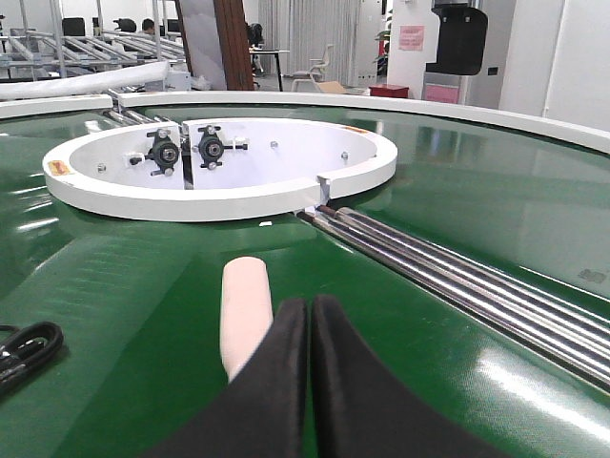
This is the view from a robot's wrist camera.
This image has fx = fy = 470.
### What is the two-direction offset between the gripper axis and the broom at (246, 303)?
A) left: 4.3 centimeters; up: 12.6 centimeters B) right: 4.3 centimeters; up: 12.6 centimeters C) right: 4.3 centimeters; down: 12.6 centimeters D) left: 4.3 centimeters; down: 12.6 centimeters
D

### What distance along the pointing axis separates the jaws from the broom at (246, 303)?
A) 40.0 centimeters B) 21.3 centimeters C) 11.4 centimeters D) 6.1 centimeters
B

